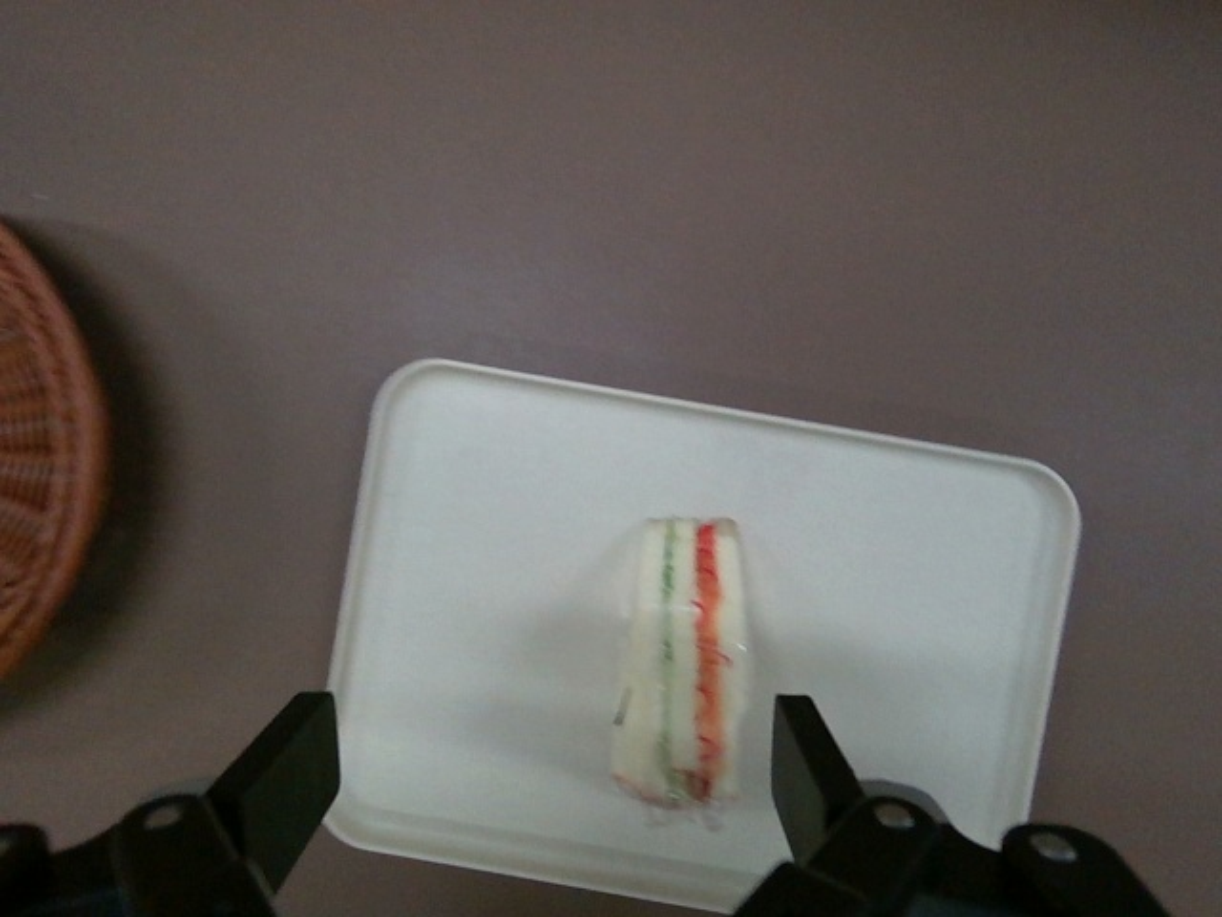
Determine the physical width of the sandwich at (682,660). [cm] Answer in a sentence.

The real-world width of the sandwich at (682,660) is close to 5.9 cm.

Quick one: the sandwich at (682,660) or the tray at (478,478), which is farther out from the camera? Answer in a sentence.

Between the tray at (478,478) and the sandwich at (682,660), the one lying at greater depth is the tray.

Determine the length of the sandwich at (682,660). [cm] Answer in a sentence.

At full length, the sandwich at (682,660) measures close to 12.9 cm.

